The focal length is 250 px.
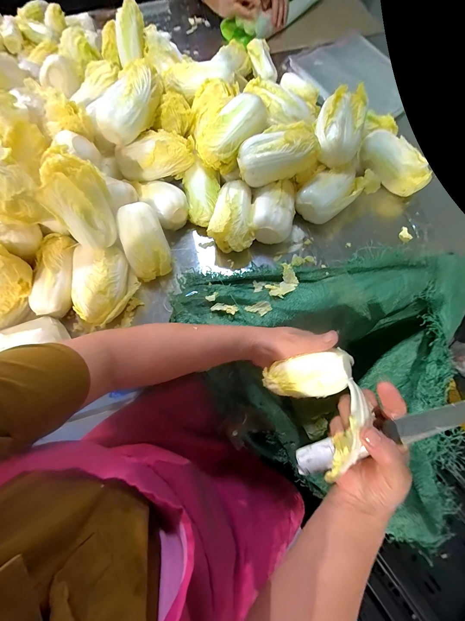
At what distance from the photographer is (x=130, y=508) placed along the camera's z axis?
0.214 metres

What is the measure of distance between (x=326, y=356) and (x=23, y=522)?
0.936ft

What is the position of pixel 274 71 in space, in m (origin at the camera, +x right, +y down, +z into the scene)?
(0.098, -0.562, 0.587)

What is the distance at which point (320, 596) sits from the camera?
0.755ft

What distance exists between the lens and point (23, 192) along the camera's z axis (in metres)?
0.314

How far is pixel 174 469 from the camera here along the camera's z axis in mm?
393

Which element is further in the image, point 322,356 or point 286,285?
point 286,285

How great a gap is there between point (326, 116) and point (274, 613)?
2.110 feet

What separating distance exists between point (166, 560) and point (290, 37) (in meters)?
1.128

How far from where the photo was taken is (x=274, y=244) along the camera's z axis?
45.5 centimetres

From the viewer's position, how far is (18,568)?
5.19 inches

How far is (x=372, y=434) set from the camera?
0.229 meters

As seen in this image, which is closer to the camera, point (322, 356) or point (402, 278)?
point (322, 356)

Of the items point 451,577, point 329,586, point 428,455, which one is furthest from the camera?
point 451,577

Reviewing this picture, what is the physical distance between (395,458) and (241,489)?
403mm

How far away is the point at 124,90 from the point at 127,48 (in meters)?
0.242

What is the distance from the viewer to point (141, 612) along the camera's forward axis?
170mm

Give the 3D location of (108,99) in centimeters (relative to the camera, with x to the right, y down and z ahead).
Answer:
(-19.4, -33.0, 39.0)

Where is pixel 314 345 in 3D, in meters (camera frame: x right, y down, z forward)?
(0.096, 0.041, 0.291)

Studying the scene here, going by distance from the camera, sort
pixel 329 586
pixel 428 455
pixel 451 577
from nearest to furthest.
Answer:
pixel 329 586 < pixel 428 455 < pixel 451 577

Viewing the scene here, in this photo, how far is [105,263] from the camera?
398mm

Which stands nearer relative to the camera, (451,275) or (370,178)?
(451,275)

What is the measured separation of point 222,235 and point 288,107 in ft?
0.867
